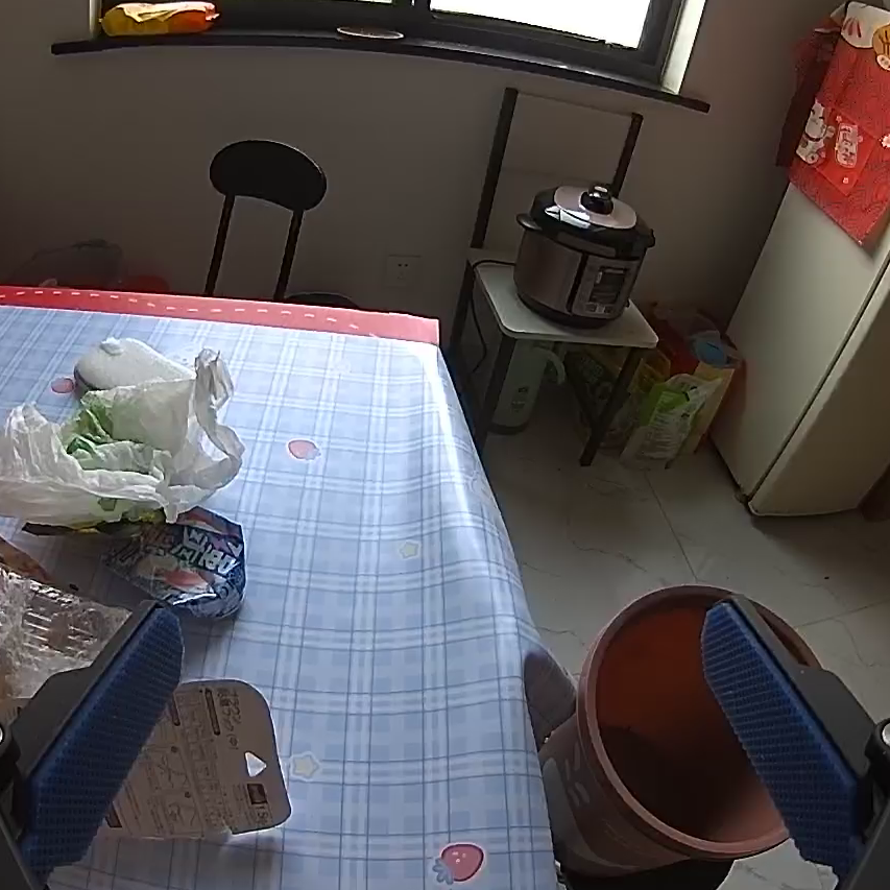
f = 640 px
**Question:** If a cord tied at the lens exactly reached the blue wrapper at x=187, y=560, would it be too short for the rice cooker?
**Answer:** yes

**Question:** From the camera's view, does putting your hand on the right side of the rice cooker and pushing move the rice cooker toward the blue wrapper?
**Answer:** yes

**Question:** Moving rightward in the image from the rice cooker, is the gripper heading toward or away from the blue wrapper?
**Answer:** away from

**Question:** A graduated filter darkens the photo progressively toward its top edge. Which of the rice cooker or the blue wrapper gets darkened more?
**Answer:** the rice cooker

**Question:** If someone wrongly assumed the rice cooker and the blue wrapper were equally far from the camera, would they underestimate or overestimate how big the blue wrapper is compared with the rice cooker?
**Answer:** overestimate

**Question:** If the fridge at x=847, y=334 gets towed away from the middle of the image, which side goes first, right or left?
**Answer:** right

